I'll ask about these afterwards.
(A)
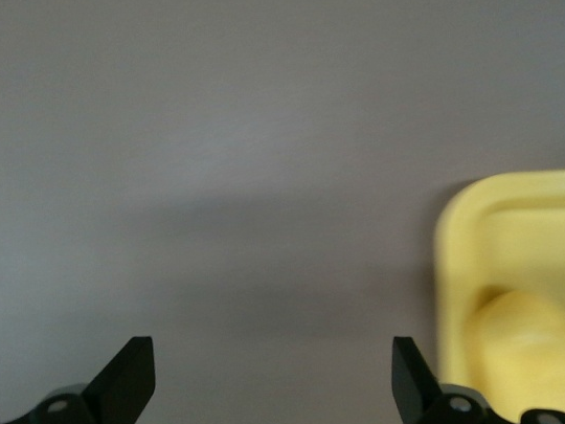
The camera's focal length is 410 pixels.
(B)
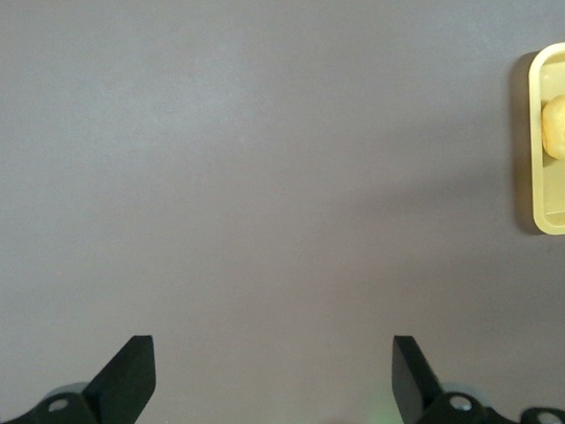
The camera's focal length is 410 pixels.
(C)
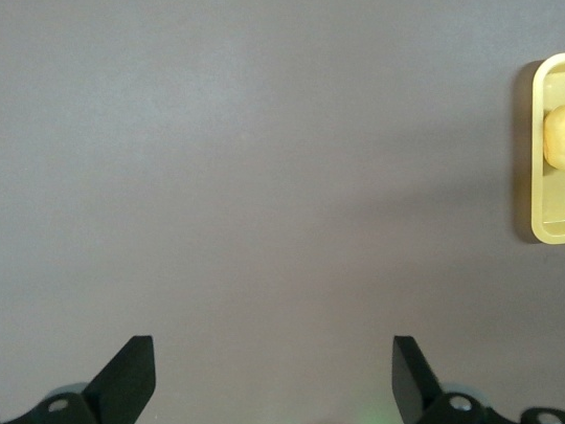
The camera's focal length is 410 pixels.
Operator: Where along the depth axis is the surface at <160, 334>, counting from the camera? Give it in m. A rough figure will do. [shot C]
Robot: 0.68 meters
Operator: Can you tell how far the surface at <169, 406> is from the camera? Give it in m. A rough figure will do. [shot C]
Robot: 0.71 meters
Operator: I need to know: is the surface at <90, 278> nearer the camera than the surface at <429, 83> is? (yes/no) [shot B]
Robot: No
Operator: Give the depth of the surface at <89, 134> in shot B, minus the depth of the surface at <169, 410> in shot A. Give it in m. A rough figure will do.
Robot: 0.24 meters
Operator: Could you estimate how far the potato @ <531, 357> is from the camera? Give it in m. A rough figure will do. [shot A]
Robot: 0.21 meters
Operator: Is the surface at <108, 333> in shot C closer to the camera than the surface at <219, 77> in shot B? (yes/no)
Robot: No
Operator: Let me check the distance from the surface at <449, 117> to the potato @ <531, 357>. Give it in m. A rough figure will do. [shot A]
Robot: 0.14 meters
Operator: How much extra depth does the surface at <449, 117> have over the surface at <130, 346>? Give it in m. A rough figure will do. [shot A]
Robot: 0.10 meters
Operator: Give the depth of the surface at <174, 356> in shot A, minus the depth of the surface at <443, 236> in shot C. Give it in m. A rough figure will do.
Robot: -0.24 meters
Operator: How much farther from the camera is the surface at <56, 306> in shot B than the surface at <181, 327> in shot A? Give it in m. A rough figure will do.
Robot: 0.33 meters
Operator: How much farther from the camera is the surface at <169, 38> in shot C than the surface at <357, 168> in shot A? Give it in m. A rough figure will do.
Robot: 0.29 meters
